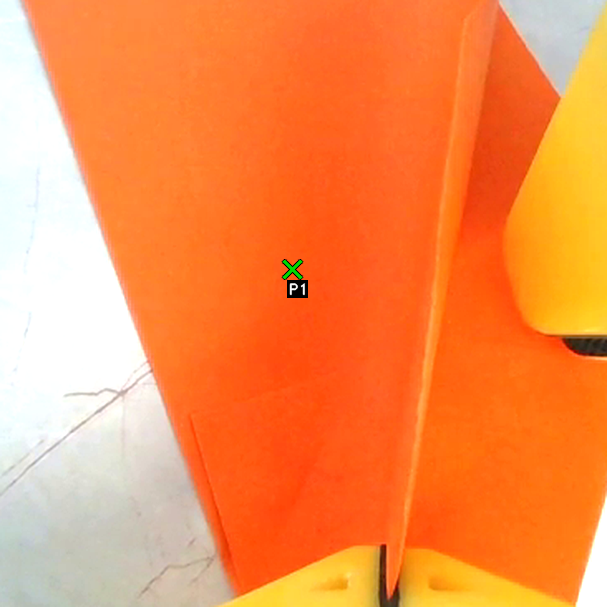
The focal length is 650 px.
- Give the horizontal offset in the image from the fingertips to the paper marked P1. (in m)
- Left by 0.017 meters
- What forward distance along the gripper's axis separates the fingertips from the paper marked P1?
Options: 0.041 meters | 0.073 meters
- 0.041 meters
